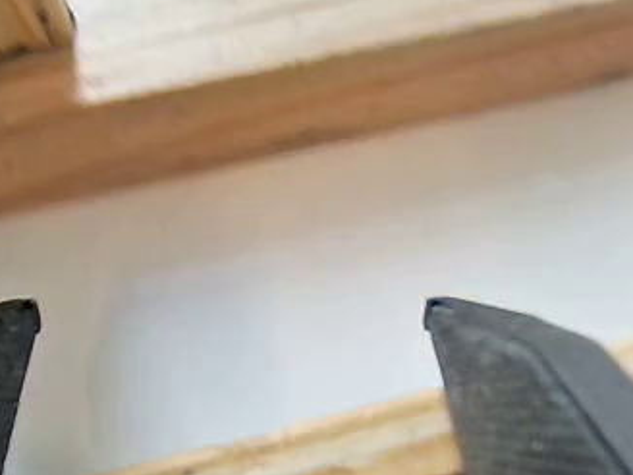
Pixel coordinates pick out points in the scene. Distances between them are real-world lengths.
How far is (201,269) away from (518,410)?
0.065 meters

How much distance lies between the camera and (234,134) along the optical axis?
0.396 feet

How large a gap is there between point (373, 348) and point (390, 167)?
0.043 metres

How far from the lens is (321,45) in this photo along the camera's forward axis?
11.6 cm

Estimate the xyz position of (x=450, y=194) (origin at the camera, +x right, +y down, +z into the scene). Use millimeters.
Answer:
(28, -9, 131)

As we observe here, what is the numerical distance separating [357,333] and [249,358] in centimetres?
2.1

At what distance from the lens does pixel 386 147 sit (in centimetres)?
13.6

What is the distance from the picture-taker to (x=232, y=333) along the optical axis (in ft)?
0.360

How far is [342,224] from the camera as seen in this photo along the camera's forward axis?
0.407 feet

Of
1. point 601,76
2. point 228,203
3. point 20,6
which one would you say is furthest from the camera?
point 601,76

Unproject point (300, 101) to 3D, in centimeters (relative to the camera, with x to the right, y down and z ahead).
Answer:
(-0.4, -2.7, 12.1)

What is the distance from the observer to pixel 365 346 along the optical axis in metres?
0.112

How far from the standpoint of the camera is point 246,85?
11.3cm

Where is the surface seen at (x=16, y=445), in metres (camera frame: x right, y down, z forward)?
(-0.052, 0.036, 0.095)

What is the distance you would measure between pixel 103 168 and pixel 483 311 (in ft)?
0.251

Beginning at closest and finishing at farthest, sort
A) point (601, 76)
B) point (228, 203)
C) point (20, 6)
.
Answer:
point (20, 6), point (228, 203), point (601, 76)

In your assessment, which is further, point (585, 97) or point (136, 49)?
point (585, 97)

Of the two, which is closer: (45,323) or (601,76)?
(45,323)

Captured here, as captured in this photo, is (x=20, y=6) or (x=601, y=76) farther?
(x=601, y=76)

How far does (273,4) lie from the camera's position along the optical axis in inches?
4.71

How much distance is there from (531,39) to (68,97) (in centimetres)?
9.5

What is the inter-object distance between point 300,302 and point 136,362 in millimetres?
33

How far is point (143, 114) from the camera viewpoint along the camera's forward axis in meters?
0.109
